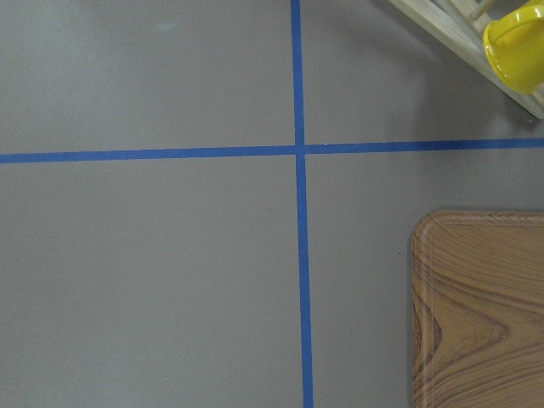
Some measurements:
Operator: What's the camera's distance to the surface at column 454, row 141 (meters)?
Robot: 0.409m
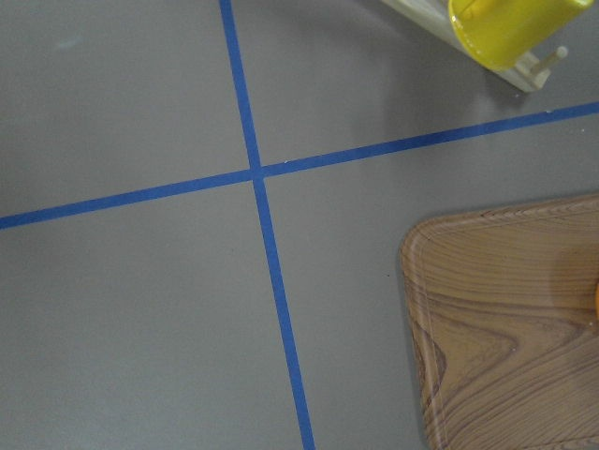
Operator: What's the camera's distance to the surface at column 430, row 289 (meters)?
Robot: 0.372m
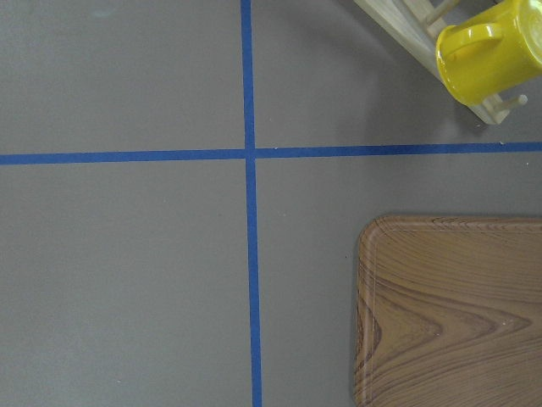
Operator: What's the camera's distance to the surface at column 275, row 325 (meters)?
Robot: 0.413m
